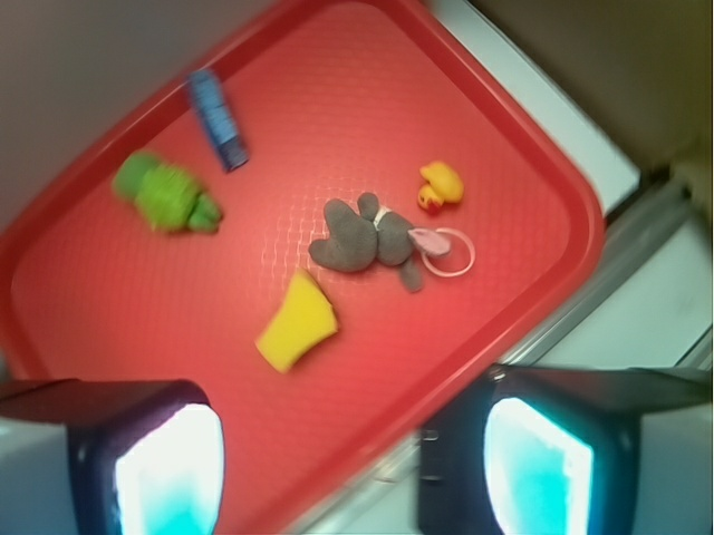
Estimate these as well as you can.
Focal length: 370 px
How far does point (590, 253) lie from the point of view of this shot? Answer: 9.6 inches
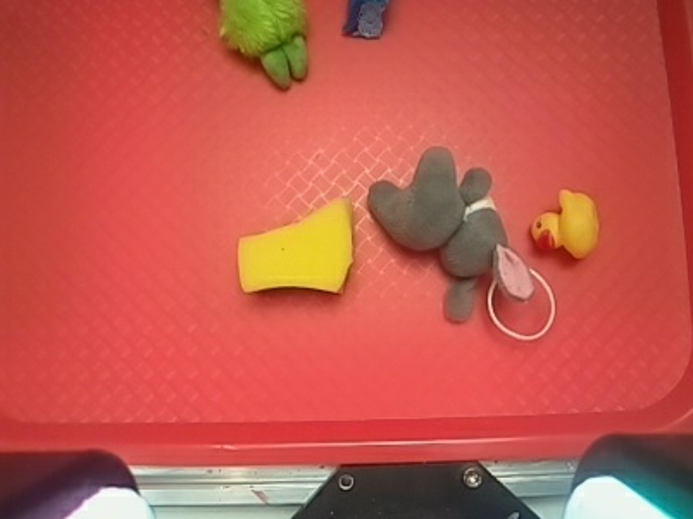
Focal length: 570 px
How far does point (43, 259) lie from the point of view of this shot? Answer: 11.7 inches
